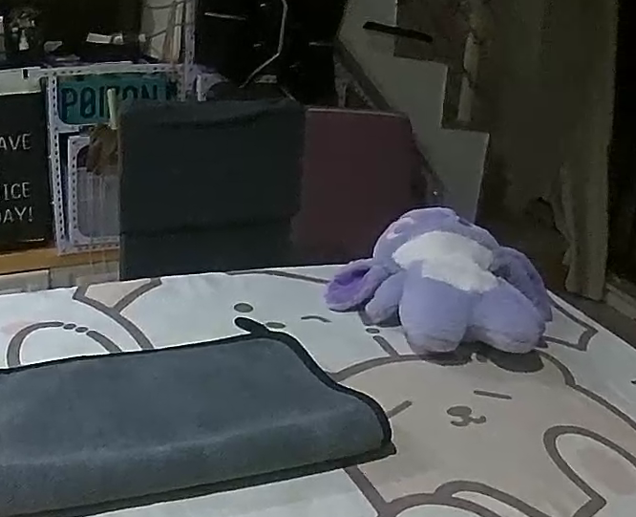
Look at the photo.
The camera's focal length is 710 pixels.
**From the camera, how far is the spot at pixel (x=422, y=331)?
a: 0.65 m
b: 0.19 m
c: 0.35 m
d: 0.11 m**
a

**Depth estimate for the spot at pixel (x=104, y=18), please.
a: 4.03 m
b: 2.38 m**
b

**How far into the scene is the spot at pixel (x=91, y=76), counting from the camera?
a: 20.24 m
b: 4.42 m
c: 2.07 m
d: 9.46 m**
c

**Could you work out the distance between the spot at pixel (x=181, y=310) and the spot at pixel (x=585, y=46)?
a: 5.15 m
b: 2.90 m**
b

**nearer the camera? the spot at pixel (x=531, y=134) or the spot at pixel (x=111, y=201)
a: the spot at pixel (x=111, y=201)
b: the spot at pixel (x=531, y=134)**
a

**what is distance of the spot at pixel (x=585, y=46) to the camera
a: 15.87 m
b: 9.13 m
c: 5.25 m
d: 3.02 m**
d

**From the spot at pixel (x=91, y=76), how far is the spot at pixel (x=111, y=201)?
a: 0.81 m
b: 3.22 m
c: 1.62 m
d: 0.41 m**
d

